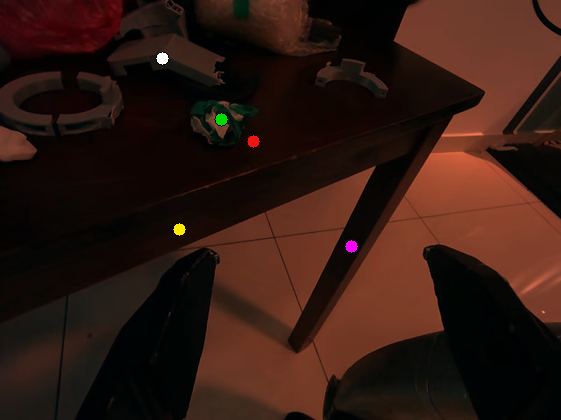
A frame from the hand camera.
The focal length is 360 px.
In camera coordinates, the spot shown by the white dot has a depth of 11 inches.
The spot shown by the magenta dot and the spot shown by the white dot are 16 inches apart.
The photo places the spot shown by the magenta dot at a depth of 23 inches.
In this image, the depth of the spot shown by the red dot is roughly 11 inches.
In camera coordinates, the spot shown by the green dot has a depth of 10 inches.
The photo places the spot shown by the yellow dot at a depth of 10 inches.
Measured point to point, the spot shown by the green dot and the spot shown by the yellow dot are 3 inches apart.
